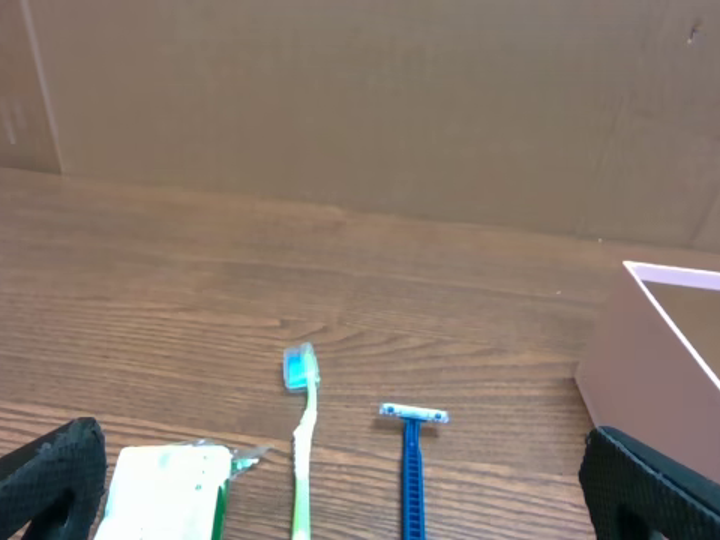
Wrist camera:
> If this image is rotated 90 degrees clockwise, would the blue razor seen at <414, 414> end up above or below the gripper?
below
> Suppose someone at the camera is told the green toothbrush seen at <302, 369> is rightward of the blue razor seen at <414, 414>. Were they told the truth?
no
